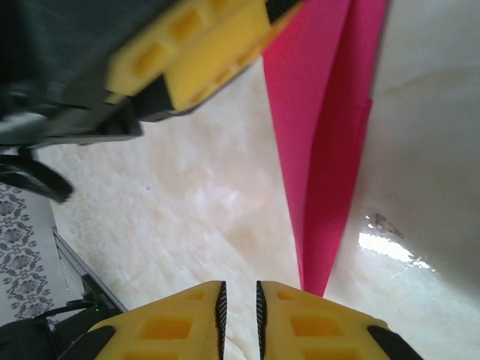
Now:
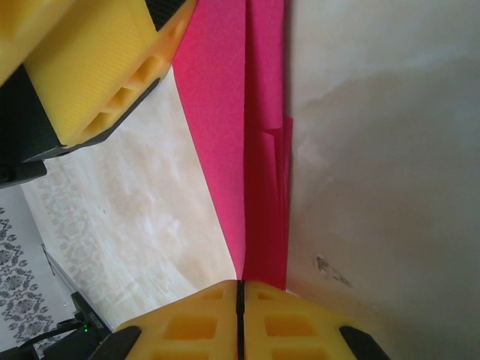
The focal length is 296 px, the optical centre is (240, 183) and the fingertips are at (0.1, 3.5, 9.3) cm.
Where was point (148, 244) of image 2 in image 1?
[195, 217]
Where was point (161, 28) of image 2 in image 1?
[273, 24]
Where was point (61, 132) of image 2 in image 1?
[174, 99]
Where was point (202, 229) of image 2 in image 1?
[263, 198]
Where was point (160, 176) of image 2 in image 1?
[225, 152]
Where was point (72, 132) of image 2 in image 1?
[184, 99]
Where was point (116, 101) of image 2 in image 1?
[216, 79]
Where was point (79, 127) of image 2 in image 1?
[189, 96]
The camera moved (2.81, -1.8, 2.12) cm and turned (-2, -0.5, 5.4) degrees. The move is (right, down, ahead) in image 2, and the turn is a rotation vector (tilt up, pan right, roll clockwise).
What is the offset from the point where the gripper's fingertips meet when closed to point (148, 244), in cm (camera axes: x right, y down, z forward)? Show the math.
Same point in image 1: (195, 217)
Lens distortion: small
With the camera's turn undone = (195, 217) rotated by (2, 0.5, -5.4) degrees = (201, 210)
Disparity in x = 201 - 148 = 53 px
Pixels from centre = 201 - 240 = -39 px
Depth = (focal length * move right - pixels from centre * move ahead) / disparity = (296 * 2.81 - (-39) * 2.12) / 53 = (831.76 - (-82.68)) / 53 = 914.44 / 53 = 17.3 cm
Right of the camera = (x - centre x) * depth / focal length = (148 - 240) * 17.3 / 296 = -5.4 cm
Down from the camera = (y - centre y) * depth / focal length = (244 - 183) * 17.3 / 296 = 3.6 cm
From the fingertips = (right, down, depth) - fingertips = (-5.4, 3.6, 17.3) - (0.1, 3.5, 9.3) = (-5.5, 0.1, 8.0) cm
Between the fingers? no
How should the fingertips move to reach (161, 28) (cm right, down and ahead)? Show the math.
Same point in image 1: (273, 24)
Lens distortion: small
With the camera's turn undone = (273, 24) rotated by (2, 0.5, -5.4) degrees = (260, 8)
Disparity in x = 260 - 161 = 99 px
Pixels from centre = 260 - 240 = 20 px
Depth = (focal length * move right - pixels from centre * move ahead) / disparity = (296 * 2.81 - 20 * 2.12) / 99 = (831.76 - 42.4) / 99 = 789.36 / 99 = 8.0 cm
Right of the camera = (x - centre x) * depth / focal length = (161 - 240) * 8.0 / 296 = -2.1 cm
Down from the camera = (y - centre y) * depth / focal length = (28 - 183) * 8.0 / 296 = -4.2 cm
From the fingertips = (right, down, depth) - fingertips = (-2.1, -4.2, 8.0) - (0.1, 3.5, 9.3) = (-2.2, -7.7, -1.3) cm
Between the fingers? no
